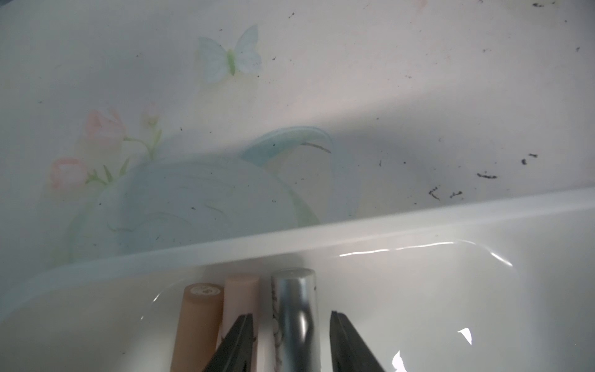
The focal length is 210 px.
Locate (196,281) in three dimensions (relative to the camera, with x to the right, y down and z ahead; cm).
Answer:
(-5.5, 4.5, 12.2)

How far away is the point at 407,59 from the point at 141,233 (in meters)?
0.192

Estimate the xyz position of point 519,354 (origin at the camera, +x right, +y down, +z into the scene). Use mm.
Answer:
(119, 75, 107)

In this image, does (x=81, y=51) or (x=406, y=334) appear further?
(x=81, y=51)

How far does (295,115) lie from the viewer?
12.9cm

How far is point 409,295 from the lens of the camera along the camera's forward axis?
11.3 centimetres

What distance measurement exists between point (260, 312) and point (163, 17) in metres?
0.189

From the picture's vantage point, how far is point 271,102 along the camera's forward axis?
131mm

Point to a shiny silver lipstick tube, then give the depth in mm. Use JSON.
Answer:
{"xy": [294, 309], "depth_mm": 90}

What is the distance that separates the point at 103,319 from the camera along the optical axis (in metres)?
0.124

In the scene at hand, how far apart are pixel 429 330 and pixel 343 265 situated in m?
0.055

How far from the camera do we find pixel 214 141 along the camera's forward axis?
132mm

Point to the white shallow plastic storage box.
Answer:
(353, 231)

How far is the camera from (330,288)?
0.116 m

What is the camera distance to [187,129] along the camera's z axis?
134 millimetres

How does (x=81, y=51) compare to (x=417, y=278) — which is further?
(x=81, y=51)

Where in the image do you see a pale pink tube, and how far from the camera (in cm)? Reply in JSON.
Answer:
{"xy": [239, 297], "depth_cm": 10.5}

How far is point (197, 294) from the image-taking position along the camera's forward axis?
110 mm

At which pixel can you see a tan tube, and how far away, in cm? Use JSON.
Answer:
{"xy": [196, 322], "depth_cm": 10.4}

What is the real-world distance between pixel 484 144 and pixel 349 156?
0.076 m
